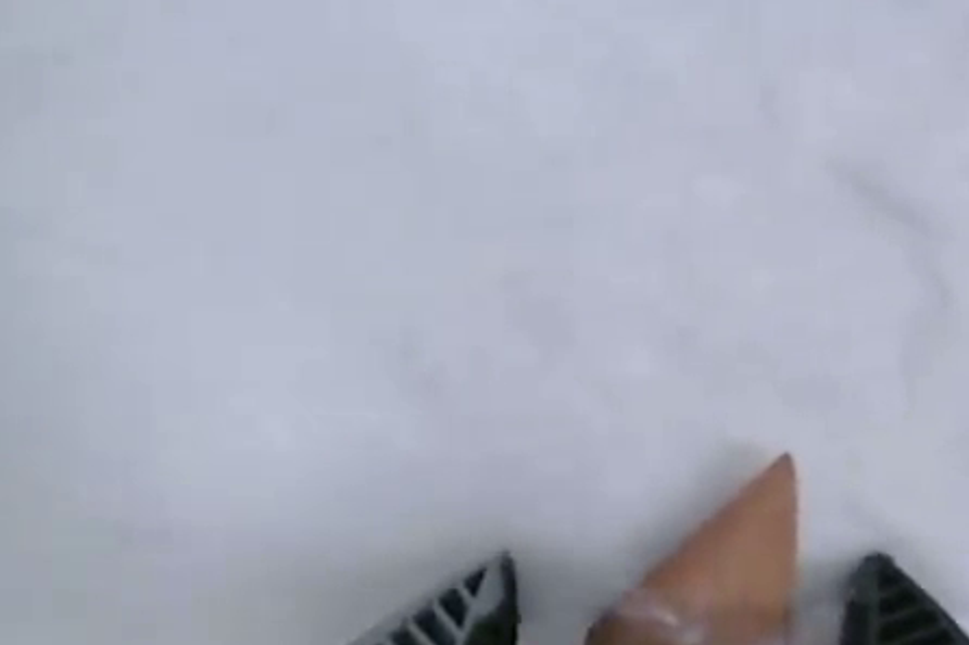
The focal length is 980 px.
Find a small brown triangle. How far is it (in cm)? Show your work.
Location: (715, 633)
Edge pixels: (593, 625), (797, 633)
Size in the image = √((797 - 593)² + (633 - 625)²) = 204 px
True size ≈ 2.5 cm
Distance = focal length × true size / size in the image = 980 × 2.5 / 204 = 12.0 cm
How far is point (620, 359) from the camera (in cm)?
10.5
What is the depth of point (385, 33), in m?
0.091
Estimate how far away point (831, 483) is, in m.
0.112
